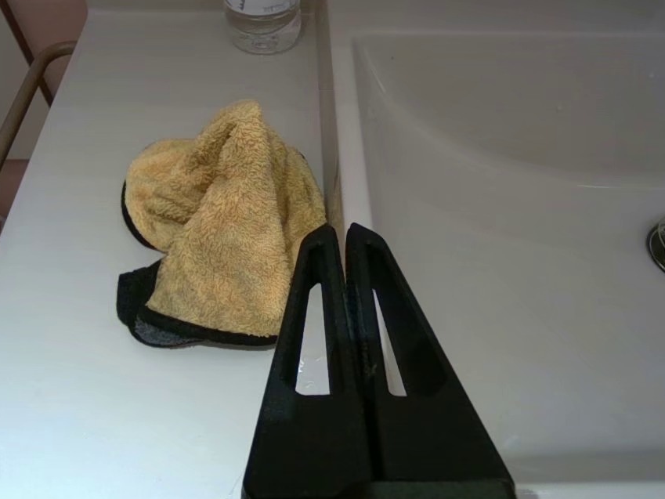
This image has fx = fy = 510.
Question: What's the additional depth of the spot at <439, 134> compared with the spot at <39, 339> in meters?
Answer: 0.17

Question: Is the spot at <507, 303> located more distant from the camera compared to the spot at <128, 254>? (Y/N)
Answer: Y

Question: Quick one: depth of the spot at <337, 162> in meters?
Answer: 0.32

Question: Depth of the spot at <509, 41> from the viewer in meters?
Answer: 0.42

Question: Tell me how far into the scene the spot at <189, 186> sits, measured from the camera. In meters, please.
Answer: 0.30

